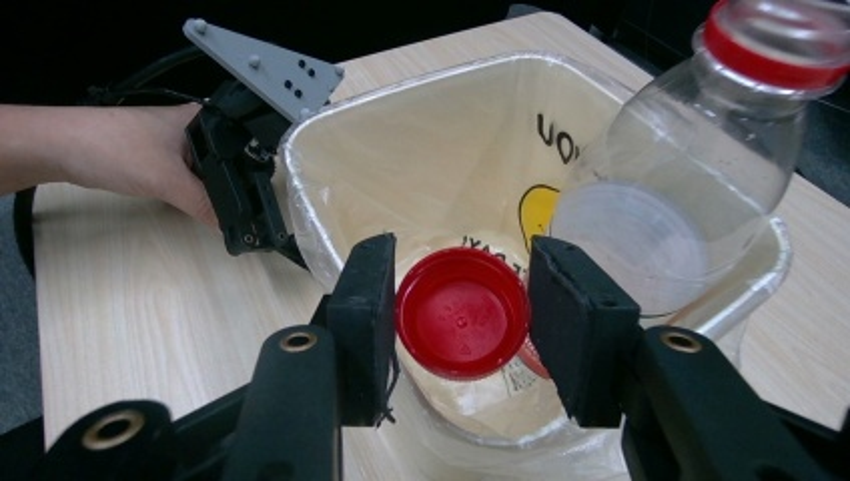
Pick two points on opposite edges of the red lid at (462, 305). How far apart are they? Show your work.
True span ≈ 2.8 cm
Edge pixels: (462, 247), (462, 379)
Apparent span = 379 − 247 = 132 px
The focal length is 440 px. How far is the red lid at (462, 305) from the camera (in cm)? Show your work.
Depth = focal length × true span ÷ apparent span = 440 × 2.8 ÷ 132 = 9.3 cm
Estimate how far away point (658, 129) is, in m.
0.123
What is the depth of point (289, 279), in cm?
30.9
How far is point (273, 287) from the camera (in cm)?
30.5
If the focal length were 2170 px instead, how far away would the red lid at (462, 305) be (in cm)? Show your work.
Depth = focal length × true span ÷ apparent span = 2170 × 2.8 ÷ 132 = 46.0 cm
